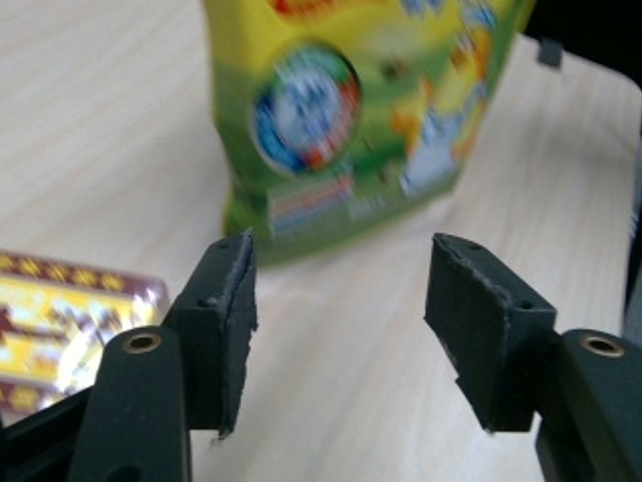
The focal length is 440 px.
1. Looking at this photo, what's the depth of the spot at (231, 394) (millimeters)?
76 millimeters.
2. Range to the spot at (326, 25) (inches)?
5.6 inches.
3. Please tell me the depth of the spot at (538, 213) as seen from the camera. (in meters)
0.270 meters.
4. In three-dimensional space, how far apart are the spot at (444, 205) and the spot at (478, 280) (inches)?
7.3 inches.
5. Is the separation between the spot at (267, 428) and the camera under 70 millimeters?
No.
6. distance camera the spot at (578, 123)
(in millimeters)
338 millimeters.
